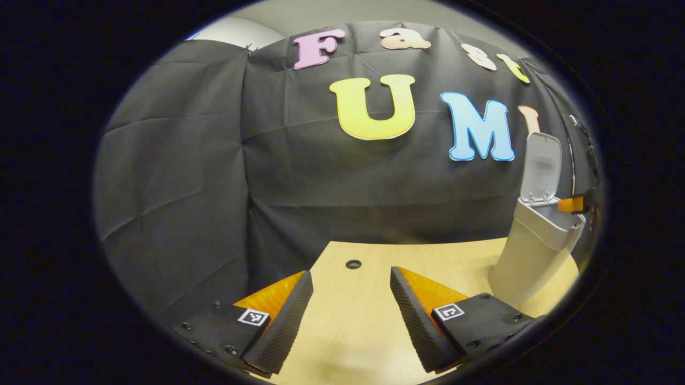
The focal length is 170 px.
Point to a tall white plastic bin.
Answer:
[535,251]

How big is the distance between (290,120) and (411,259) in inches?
41.17

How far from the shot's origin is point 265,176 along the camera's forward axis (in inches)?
40.76

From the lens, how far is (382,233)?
0.908 m

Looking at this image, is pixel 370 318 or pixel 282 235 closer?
pixel 370 318

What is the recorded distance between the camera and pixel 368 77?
0.688 meters

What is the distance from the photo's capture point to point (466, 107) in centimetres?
57.6

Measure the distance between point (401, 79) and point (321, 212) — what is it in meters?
0.944

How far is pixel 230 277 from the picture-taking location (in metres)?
0.872

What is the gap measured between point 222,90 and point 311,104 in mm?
679

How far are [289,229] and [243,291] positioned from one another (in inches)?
27.77

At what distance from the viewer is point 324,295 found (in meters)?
0.542

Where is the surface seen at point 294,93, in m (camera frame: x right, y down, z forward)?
(-0.291, -0.689, 0.823)

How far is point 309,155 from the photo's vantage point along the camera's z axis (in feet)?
2.971

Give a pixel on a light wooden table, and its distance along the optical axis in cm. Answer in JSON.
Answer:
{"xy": [369, 321], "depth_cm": 39.8}

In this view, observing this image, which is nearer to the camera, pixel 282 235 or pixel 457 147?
pixel 457 147

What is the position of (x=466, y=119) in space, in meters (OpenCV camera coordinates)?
(0.605, -0.422, 0.600)

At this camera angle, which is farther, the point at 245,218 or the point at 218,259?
the point at 245,218

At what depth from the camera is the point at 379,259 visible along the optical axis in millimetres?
728
